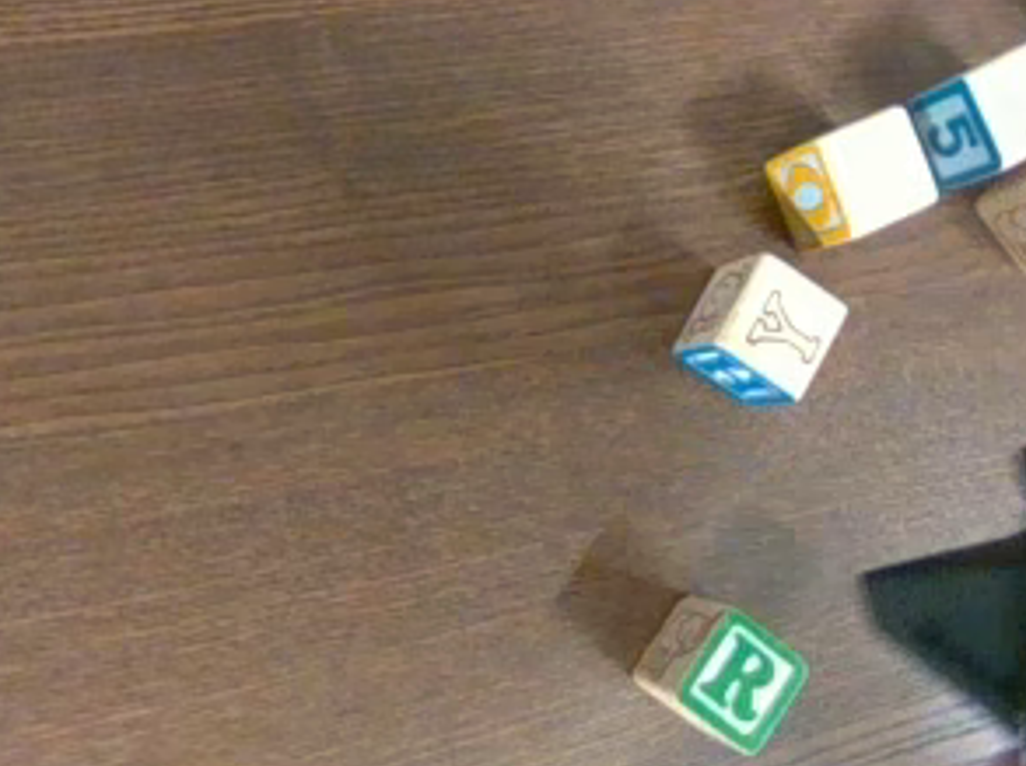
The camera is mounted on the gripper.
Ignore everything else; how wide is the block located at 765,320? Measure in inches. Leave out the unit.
1.5
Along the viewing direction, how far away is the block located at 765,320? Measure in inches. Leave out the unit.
12.2
